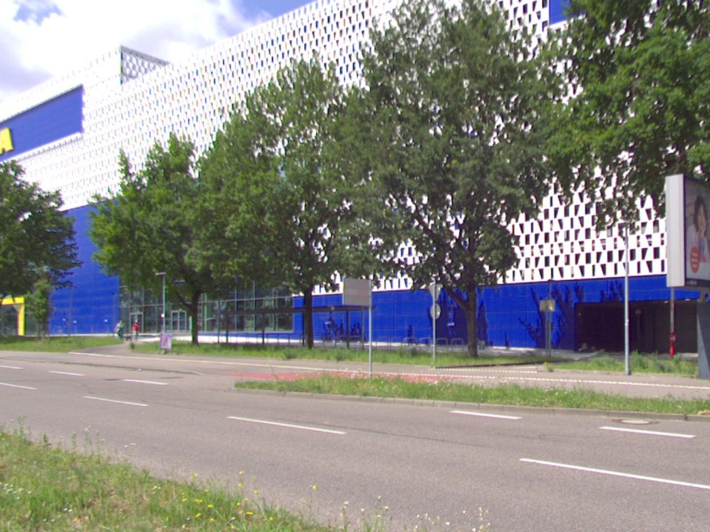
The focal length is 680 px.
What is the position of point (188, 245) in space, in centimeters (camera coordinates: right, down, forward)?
(-1104, -125, 4740)

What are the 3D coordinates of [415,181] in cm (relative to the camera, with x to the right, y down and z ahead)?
(262, -347, 2901)

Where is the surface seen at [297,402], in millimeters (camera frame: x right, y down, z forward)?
(-1263, 2992, 15335)

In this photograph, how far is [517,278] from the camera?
44.4m

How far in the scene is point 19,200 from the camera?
195ft

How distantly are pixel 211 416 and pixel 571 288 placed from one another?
3359 cm

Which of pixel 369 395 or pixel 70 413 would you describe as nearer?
pixel 70 413

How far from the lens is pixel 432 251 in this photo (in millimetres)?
34507

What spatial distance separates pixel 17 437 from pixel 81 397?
8682 millimetres

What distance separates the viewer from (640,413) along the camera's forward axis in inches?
457

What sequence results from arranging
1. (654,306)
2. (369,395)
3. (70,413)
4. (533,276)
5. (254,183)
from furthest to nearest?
(654,306) → (533,276) → (254,183) → (369,395) → (70,413)

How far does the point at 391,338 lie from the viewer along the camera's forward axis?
169 feet

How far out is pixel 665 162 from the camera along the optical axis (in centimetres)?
2623

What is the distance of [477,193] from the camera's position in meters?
29.3

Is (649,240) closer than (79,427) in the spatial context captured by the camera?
No

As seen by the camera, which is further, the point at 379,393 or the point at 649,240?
the point at 649,240

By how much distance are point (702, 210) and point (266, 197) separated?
915 inches

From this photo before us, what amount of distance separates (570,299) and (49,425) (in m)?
35.8

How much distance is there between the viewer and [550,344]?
4244 cm

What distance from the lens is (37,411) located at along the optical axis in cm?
1317

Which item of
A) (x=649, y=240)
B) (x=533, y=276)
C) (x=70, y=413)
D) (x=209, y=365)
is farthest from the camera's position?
(x=533, y=276)

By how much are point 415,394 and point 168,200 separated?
33448mm

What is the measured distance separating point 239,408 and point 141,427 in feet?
10.7
